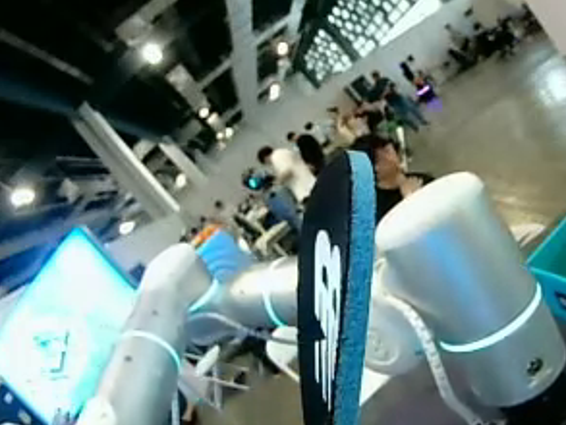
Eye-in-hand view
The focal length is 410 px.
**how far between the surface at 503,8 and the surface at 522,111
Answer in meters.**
3.28

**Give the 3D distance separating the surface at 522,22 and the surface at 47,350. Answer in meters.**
8.14

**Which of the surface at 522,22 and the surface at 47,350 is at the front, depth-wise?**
surface at 47,350

